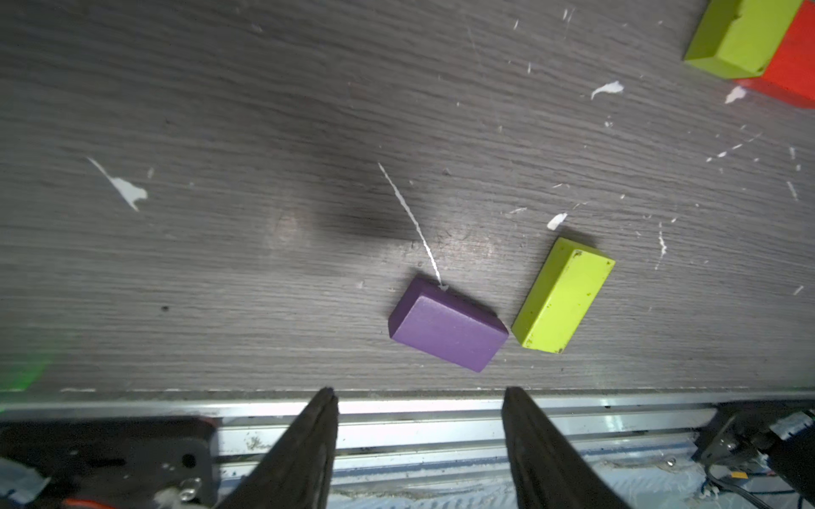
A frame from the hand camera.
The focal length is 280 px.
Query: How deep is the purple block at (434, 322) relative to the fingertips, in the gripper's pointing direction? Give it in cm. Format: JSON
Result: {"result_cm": 5}
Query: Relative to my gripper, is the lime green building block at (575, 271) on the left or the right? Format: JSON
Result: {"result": "right"}
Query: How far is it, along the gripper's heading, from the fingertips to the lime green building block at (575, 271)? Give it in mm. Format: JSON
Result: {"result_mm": 64}
